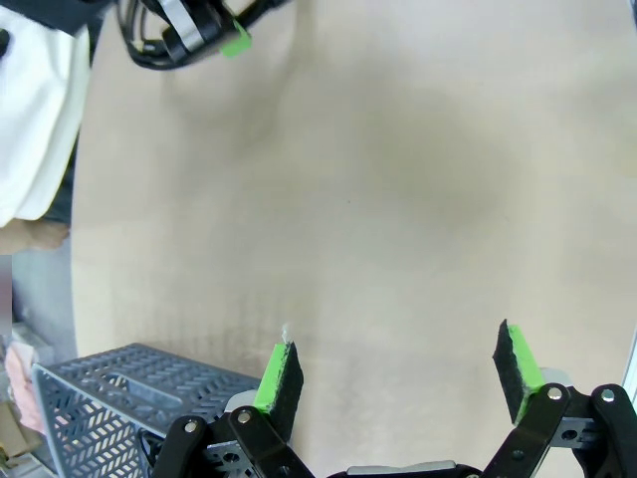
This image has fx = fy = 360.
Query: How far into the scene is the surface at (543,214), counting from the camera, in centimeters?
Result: 23.0 centimeters
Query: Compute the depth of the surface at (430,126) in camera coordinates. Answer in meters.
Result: 0.252 meters
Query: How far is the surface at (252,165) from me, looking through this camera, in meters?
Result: 0.296 meters
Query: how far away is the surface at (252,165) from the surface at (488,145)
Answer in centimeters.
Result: 18.9 centimeters
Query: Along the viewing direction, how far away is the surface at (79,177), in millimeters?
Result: 369 millimeters
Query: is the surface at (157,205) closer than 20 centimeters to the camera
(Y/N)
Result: N
